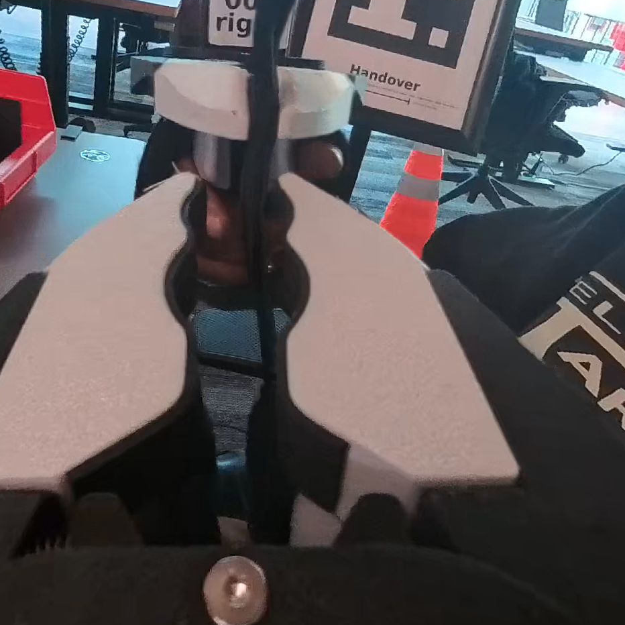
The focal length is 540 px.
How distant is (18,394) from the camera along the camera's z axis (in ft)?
0.233

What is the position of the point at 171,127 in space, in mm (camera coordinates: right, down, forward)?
(-50, -66, 177)

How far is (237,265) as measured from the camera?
0.211m

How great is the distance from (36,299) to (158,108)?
3.81 inches

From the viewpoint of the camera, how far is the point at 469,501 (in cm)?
6.8

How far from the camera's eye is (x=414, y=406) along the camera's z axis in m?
0.077

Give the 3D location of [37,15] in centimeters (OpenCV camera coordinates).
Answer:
(-241.7, -261.4, 406.8)

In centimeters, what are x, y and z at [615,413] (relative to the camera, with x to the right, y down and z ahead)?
(14.3, 4.3, 29.7)

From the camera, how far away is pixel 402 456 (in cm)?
7.1

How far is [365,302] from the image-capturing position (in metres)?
0.090

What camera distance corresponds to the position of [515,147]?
241.9 cm

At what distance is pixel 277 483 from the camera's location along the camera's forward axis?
0.297 m

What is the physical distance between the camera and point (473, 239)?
0.413 meters
